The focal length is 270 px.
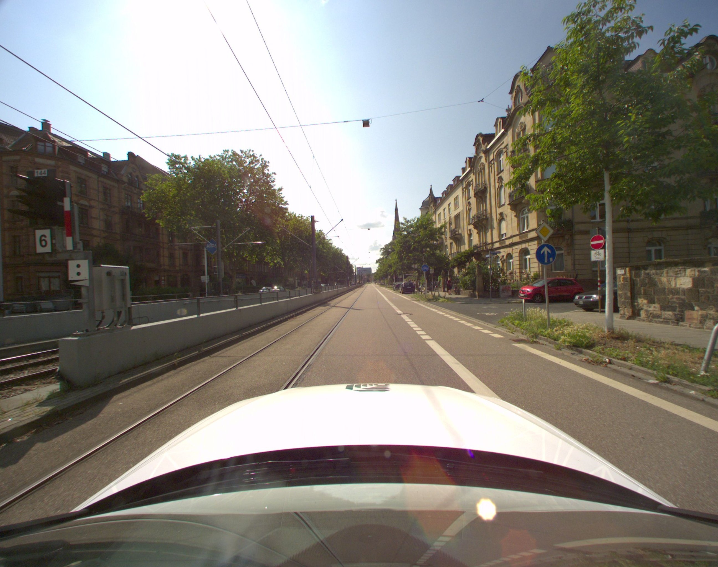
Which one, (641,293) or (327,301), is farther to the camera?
(327,301)

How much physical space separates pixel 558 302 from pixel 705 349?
12.9 m

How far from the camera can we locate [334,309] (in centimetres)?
1640

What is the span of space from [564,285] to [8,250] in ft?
162

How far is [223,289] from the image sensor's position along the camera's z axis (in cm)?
2258

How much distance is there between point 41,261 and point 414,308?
3676cm

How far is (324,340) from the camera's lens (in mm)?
7498

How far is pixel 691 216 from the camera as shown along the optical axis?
20.4m

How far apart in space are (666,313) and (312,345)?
10032 millimetres

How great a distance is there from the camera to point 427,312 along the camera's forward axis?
1375 cm

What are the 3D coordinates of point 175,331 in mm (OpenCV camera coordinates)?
(-4142, 1083, 5906)

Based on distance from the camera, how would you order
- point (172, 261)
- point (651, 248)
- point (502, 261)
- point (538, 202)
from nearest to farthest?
point (538, 202)
point (651, 248)
point (502, 261)
point (172, 261)

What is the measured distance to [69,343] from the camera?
10134 millimetres

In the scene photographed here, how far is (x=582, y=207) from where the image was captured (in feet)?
20.5

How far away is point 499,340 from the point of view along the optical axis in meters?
6.88

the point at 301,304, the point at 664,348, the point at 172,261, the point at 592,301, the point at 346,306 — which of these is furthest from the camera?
the point at 172,261

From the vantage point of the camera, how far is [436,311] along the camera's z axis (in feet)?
46.5

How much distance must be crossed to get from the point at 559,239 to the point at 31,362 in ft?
96.1

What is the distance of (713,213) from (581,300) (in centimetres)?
1826

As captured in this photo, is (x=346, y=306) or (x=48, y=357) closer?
(x=48, y=357)

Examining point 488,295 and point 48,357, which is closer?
point 48,357

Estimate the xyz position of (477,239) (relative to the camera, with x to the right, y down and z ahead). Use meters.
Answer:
(14.81, -5.45, 34.98)

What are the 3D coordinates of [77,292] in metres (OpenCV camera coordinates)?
(-27.69, 1.01, 25.95)
